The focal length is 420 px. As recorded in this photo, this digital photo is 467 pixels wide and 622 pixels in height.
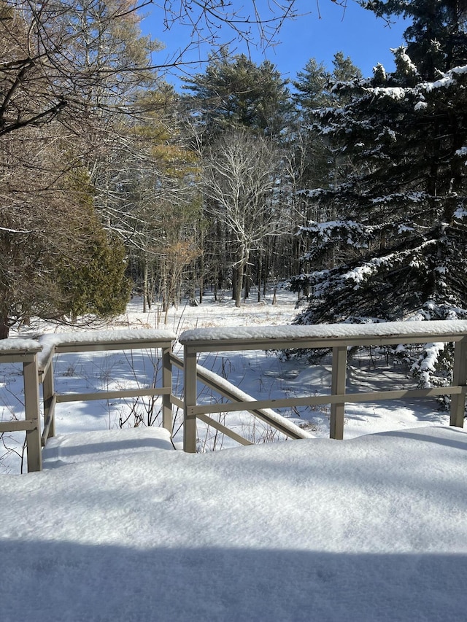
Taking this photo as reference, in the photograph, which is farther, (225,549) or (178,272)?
(178,272)

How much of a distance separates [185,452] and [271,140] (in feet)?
88.9

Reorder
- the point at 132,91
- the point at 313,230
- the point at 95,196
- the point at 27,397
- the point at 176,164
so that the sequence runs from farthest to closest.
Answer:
the point at 176,164 > the point at 95,196 > the point at 313,230 > the point at 132,91 > the point at 27,397

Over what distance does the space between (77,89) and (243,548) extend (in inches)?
130

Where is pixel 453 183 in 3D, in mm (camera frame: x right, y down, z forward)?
(3986, -2314, 7664)

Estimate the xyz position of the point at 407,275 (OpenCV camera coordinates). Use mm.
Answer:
(3092, -622, 7516)

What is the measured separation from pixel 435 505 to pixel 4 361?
2.34 metres

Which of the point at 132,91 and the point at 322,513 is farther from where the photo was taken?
the point at 132,91

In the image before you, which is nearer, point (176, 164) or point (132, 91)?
point (132, 91)

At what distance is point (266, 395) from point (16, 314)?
263 inches

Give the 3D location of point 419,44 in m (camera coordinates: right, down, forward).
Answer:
(3.63, -5.18, 8.23)

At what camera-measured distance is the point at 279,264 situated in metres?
36.4

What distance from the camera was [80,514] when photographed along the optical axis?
6.28ft

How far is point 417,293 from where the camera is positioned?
7898 millimetres

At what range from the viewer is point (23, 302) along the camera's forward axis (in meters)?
9.88

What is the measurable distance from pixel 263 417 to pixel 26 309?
337 inches

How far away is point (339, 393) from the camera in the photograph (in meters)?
2.94

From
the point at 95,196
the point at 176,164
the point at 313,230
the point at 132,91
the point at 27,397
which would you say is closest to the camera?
the point at 27,397

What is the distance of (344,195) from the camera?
8.24m

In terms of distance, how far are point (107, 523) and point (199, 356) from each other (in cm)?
816

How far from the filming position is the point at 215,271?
30.3 metres

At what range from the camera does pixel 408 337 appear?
2.98 meters

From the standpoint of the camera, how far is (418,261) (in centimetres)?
700
